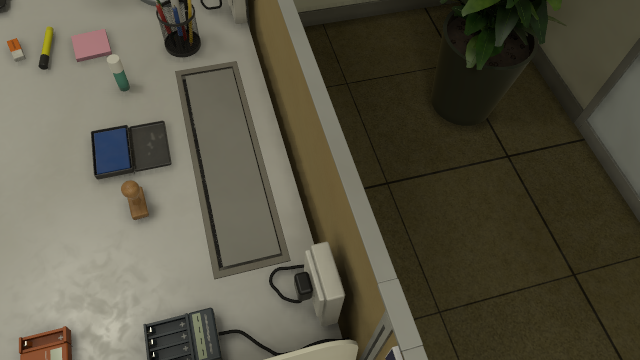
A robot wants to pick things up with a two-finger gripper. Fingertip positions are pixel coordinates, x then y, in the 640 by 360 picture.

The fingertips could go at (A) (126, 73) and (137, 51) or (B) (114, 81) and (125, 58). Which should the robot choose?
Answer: B

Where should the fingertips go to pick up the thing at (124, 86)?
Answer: [[106, 72], [128, 66]]

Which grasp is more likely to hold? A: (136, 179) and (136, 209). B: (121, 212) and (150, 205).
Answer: A

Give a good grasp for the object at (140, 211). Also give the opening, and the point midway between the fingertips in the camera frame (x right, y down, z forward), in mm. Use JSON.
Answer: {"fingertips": [[118, 198], [147, 191]], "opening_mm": 51, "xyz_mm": [-338, 26, 934]}

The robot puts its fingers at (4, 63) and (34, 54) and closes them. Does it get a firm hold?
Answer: Yes

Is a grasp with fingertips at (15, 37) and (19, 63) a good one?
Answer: Yes

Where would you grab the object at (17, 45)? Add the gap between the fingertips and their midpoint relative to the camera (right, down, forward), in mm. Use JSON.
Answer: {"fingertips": [[5, 54], [27, 47]], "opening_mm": 47, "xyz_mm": [-679, -289, 1156]}

